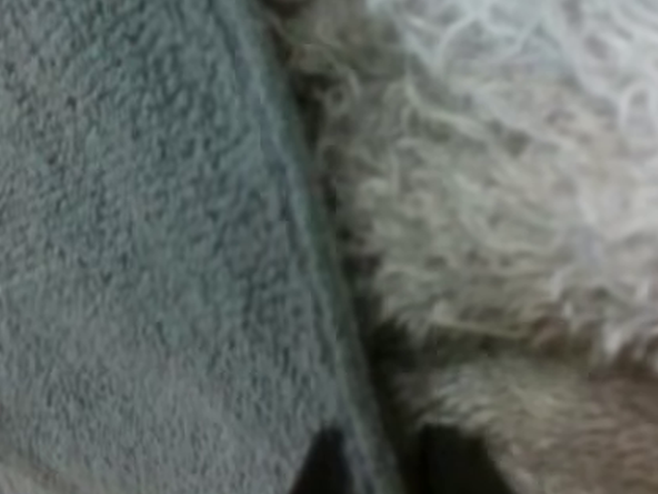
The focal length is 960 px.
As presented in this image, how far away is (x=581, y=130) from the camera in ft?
0.280

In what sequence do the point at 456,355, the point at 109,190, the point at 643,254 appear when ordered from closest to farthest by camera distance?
the point at 643,254, the point at 456,355, the point at 109,190

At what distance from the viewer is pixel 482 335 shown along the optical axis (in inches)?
4.09

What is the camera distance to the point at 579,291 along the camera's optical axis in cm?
9.1

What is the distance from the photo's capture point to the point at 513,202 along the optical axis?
0.093 metres

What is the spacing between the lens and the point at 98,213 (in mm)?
141

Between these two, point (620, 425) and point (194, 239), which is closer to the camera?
point (620, 425)

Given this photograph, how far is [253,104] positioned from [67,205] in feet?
0.156

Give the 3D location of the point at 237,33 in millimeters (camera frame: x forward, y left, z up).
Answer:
(106, 10, 23)

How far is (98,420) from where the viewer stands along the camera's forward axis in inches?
6.84

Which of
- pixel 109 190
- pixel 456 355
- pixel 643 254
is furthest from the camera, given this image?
pixel 109 190

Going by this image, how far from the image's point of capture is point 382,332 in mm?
113

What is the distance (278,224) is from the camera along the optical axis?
11.6 centimetres

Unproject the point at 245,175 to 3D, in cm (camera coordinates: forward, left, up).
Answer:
(11.6, 1.0, 0.9)

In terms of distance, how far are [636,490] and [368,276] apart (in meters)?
0.037

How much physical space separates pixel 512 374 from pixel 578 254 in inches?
0.77

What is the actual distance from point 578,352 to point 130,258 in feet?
0.231

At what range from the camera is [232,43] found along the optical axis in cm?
10.7

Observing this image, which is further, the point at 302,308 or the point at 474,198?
the point at 302,308

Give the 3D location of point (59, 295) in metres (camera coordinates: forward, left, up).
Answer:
(0.159, 0.044, -0.008)

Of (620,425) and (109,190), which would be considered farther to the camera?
(109,190)

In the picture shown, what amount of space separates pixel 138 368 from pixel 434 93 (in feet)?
0.266
